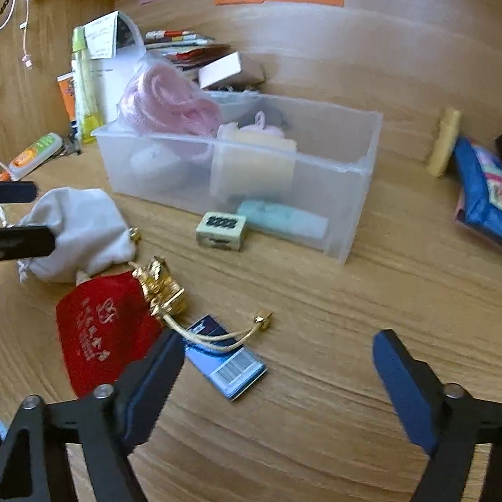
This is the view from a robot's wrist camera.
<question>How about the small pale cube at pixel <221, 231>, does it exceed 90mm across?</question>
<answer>no</answer>
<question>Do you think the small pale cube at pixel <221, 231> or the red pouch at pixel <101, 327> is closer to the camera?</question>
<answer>the red pouch</answer>
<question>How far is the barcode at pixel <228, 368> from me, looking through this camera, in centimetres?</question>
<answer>13.8cm</answer>
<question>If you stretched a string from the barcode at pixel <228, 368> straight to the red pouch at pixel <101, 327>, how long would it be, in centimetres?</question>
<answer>7.4cm</answer>
